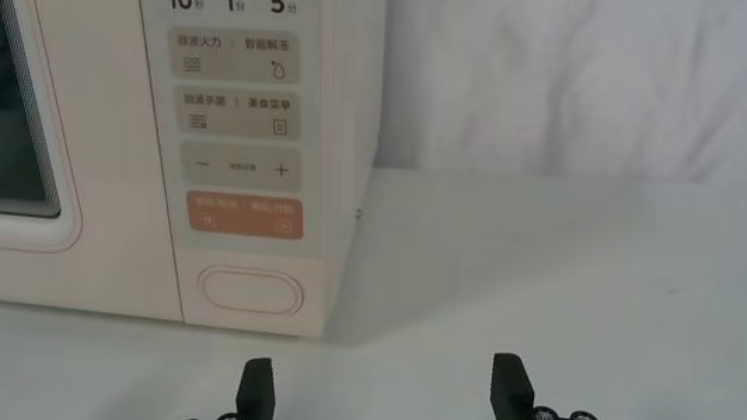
[request] How long is the orange button located at (215, 213), in centimetres? Answer in JSON.
[reply] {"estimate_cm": 5.7}
